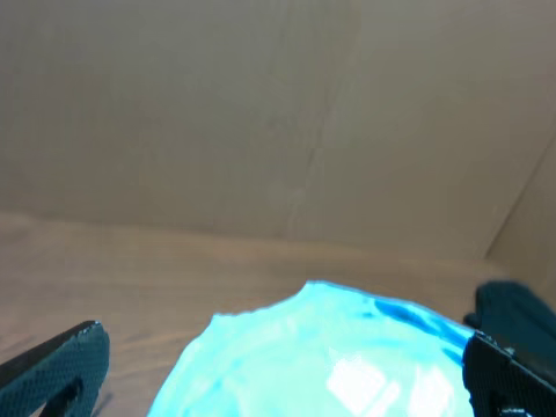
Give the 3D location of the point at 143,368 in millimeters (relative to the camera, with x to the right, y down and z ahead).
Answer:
(-142, 169, 399)

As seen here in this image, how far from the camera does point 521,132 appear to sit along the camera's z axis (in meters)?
0.867

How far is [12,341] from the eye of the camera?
381mm

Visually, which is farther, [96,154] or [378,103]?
[378,103]

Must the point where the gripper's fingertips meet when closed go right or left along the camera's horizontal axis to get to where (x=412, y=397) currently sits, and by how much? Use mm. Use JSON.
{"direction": "right", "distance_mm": 173}

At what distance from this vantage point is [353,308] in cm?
62.1

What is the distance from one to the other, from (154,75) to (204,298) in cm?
32.3

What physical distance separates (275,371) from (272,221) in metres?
0.341

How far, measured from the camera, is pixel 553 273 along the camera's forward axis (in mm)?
890

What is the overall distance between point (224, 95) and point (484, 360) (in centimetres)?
56.1

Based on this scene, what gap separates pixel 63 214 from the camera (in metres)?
0.594

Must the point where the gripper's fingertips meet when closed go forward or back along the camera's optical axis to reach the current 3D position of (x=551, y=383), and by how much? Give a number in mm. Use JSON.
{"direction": "back", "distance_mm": 31}

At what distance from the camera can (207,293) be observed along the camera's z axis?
0.544m

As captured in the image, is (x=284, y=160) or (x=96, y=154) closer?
(x=96, y=154)

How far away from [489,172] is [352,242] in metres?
0.385

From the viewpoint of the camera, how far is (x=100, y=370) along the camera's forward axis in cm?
9.3

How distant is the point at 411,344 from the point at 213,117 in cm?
47.4

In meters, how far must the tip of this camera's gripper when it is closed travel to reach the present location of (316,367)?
0.419

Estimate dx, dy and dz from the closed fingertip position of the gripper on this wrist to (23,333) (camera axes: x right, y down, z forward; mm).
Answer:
(-265, 95, 297)

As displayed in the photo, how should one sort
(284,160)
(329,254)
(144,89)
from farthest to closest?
1. (329,254)
2. (284,160)
3. (144,89)

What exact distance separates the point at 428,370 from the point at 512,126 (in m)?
0.618

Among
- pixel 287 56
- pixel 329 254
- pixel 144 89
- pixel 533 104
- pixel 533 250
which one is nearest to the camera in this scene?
pixel 144 89

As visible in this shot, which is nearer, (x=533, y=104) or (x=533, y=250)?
(x=533, y=104)

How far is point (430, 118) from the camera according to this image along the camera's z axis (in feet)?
2.481

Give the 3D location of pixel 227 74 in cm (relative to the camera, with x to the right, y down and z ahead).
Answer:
(-7.6, -20.3, 57.3)

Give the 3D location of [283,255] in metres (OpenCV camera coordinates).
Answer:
(0.010, 0.089, 0.713)

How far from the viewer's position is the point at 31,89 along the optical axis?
495mm
